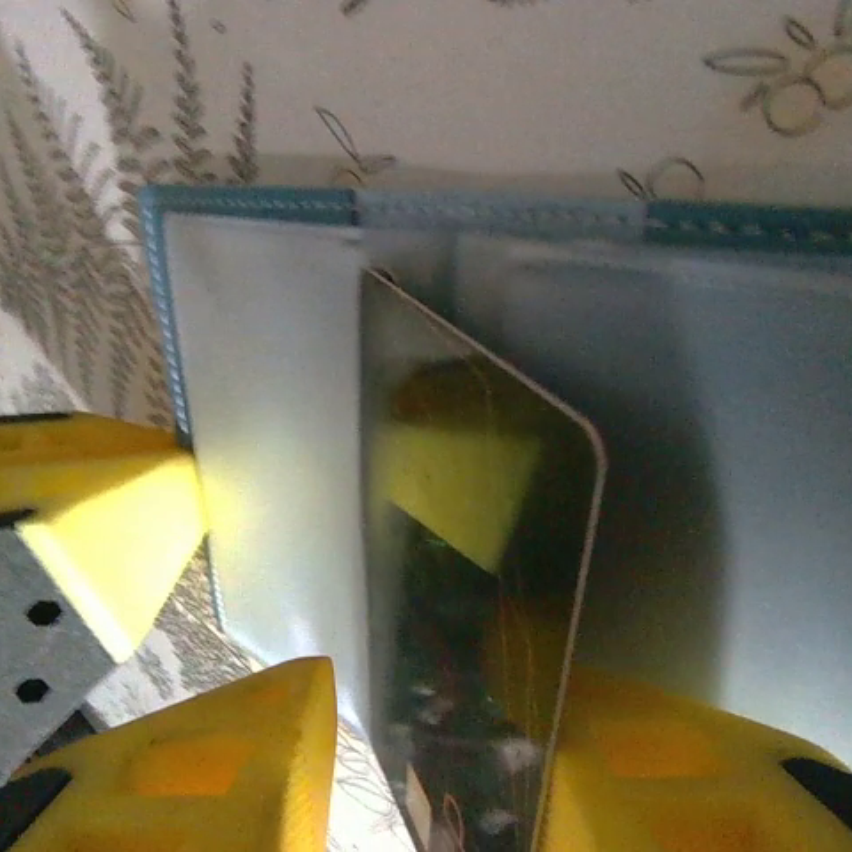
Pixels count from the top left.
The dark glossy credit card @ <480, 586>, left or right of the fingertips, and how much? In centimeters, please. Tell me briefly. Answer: About 0.7 cm to the right.
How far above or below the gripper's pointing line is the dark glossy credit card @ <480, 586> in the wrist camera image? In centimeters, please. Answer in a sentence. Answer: It's 1.7 cm up.
